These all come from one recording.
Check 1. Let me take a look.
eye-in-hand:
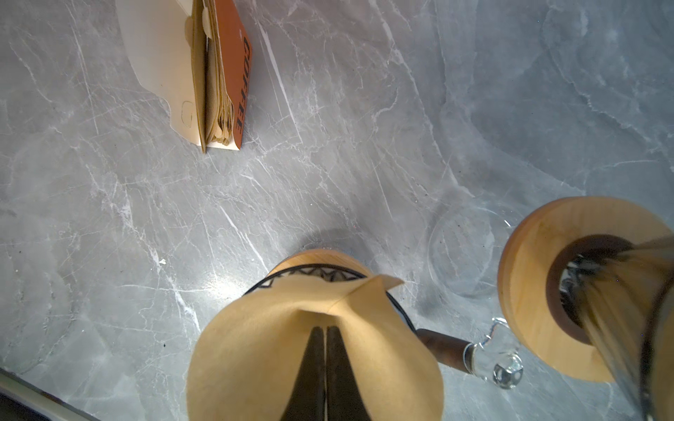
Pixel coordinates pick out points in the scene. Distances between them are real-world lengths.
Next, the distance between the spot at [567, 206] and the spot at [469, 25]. ~21.6 cm.
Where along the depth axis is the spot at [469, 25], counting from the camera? ~25.3 cm.
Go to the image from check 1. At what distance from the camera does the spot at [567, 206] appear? ~13.6 cm.
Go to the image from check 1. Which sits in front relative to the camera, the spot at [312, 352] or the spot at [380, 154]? The spot at [312, 352].
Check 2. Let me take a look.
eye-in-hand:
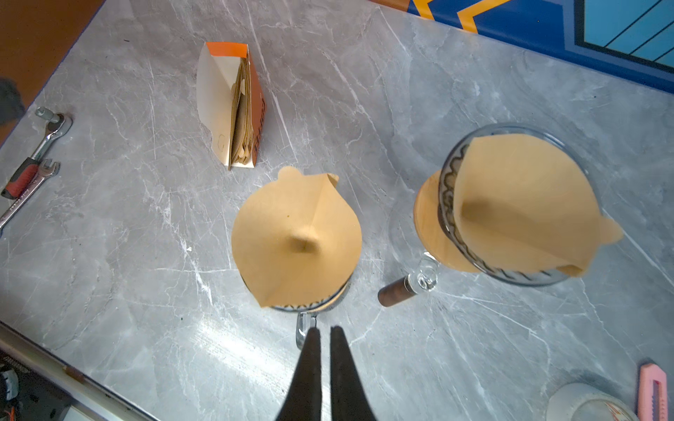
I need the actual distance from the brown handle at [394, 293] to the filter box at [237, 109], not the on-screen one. ~30.7 cm.
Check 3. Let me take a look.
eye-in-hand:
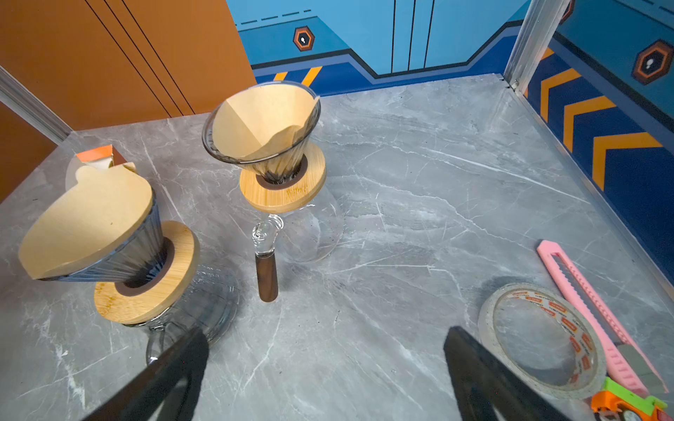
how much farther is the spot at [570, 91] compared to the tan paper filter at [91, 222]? ~19.4 cm.
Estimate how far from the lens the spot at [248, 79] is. ~57.5 cm.
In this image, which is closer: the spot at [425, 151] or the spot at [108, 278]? The spot at [108, 278].
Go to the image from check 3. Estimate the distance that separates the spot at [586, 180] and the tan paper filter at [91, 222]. ~66.3 cm.
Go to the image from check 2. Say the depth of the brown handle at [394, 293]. ~26.5 cm.
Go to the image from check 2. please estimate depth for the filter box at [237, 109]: ~33.5 cm.
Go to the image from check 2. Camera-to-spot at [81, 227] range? ~37.5 cm.
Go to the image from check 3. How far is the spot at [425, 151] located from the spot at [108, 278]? ~44.1 cm.
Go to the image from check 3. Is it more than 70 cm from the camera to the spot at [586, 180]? No.
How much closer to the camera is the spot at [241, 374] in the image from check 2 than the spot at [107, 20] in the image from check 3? 17.0 cm.
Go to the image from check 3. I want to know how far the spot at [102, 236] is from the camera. ~22.4 cm.
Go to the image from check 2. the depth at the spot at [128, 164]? ~39.4 cm.
